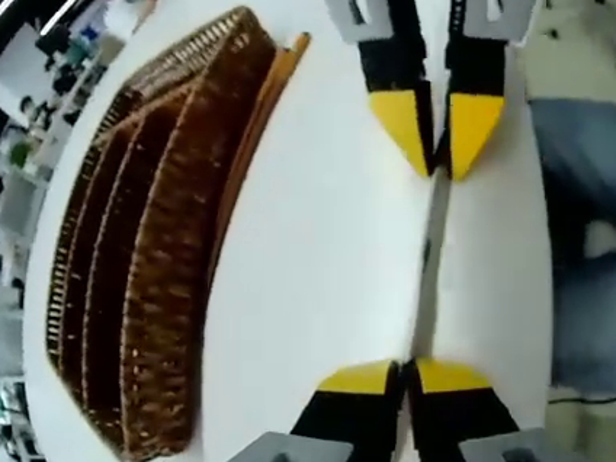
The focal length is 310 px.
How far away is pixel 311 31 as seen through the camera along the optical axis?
0.23 metres

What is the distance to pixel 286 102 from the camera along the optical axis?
20.7cm

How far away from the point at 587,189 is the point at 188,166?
0.44m

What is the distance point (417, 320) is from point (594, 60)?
55.20 inches

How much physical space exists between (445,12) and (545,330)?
22.3 cm

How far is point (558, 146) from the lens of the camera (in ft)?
0.97

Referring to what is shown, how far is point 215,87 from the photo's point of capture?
0.19 meters

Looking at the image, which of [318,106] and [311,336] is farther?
[318,106]

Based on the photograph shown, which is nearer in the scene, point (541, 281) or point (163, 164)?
point (541, 281)

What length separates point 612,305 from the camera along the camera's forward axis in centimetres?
18.6

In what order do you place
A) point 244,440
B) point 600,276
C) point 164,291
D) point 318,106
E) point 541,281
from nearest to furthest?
point 541,281 → point 244,440 → point 164,291 → point 318,106 → point 600,276

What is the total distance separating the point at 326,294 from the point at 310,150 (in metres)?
0.09

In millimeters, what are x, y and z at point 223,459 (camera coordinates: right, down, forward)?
(-62, 134, 144)

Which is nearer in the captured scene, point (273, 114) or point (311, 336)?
point (311, 336)

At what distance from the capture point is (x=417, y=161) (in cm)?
12.6

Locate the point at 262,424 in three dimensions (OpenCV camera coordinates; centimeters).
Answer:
(-3.0, 10.0, 13.9)

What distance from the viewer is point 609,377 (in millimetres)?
169

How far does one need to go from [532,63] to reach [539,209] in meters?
1.22

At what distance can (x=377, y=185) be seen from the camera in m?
0.15

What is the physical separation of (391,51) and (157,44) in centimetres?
65.4

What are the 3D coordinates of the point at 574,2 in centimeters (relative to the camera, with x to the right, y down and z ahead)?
(122.4, -120.8, 77.3)

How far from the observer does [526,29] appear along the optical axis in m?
0.07

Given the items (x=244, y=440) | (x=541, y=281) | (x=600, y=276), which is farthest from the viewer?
(x=600, y=276)
